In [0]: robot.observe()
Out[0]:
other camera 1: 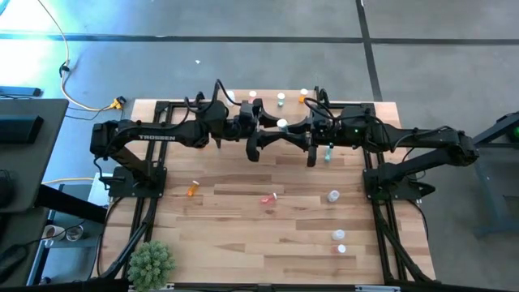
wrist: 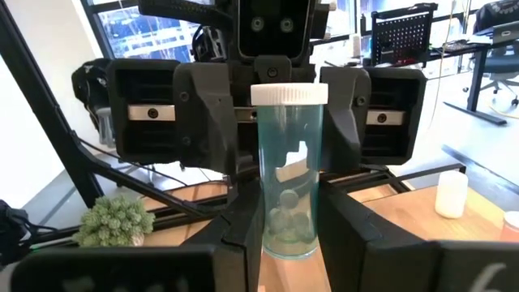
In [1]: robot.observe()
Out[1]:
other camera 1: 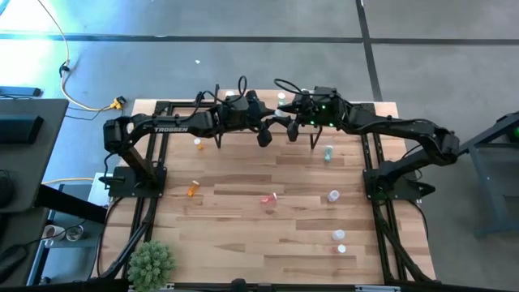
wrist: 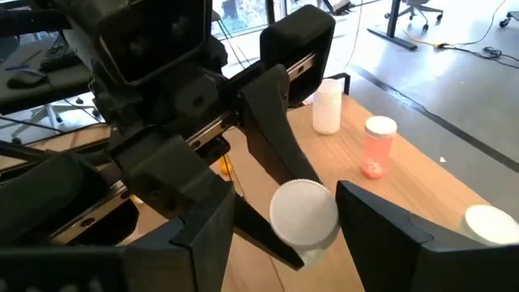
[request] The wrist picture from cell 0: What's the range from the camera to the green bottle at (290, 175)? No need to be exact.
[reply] 0.1m
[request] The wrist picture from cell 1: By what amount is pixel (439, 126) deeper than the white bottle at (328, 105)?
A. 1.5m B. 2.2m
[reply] A. 1.5m
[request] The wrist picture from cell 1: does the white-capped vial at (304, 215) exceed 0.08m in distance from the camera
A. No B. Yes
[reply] B. Yes
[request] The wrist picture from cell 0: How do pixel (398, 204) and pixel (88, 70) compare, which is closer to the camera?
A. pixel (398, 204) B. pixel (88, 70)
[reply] A. pixel (398, 204)
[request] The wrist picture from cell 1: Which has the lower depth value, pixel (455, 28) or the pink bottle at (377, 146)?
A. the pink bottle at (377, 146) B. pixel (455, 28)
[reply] A. the pink bottle at (377, 146)
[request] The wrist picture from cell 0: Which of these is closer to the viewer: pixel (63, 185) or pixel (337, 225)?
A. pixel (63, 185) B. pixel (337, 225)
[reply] B. pixel (337, 225)
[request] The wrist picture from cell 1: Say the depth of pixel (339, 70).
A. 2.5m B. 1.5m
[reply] A. 2.5m
